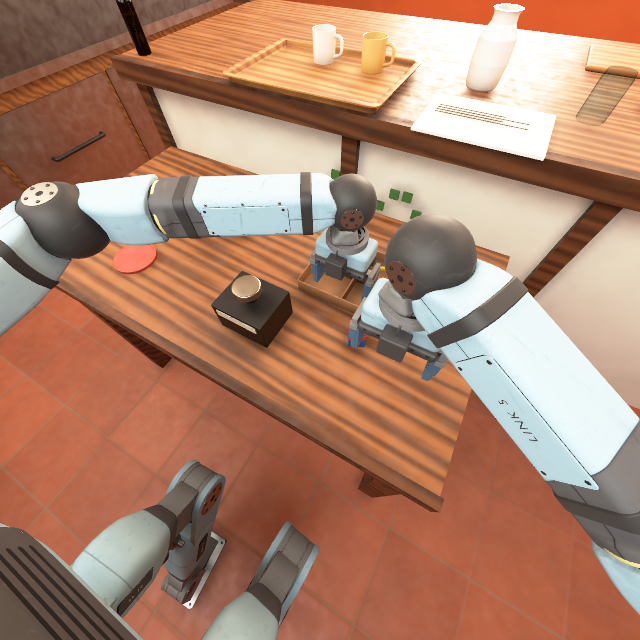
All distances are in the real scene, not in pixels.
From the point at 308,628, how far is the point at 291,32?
8.128 feet

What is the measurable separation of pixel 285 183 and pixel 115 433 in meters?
1.588

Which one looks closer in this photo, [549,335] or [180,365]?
[549,335]

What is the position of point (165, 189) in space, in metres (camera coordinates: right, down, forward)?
(-0.207, -0.175, 0.391)

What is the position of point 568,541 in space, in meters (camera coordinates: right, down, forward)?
(0.998, 0.889, 1.170)

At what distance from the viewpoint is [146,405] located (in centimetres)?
149.7

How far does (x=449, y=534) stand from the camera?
118.9 centimetres

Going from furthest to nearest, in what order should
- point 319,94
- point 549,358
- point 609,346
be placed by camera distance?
point 609,346, point 319,94, point 549,358

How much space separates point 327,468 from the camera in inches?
52.22

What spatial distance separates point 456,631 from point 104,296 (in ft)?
5.302

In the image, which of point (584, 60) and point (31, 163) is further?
point (31, 163)

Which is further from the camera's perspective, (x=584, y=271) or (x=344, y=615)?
(x=344, y=615)

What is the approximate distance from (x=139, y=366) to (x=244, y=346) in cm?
123.1

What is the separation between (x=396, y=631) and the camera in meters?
1.044

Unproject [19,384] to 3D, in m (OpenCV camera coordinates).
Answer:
(-1.620, 0.348, 1.571)

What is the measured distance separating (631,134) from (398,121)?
647 mm

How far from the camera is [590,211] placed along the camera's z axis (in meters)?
0.838

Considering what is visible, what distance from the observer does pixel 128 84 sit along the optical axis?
203.9 cm

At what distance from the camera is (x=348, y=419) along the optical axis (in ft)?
2.016

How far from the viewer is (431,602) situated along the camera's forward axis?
42.61 inches

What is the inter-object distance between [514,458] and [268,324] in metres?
1.363

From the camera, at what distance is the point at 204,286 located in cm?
81.5

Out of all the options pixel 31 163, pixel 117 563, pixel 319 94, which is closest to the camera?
pixel 117 563
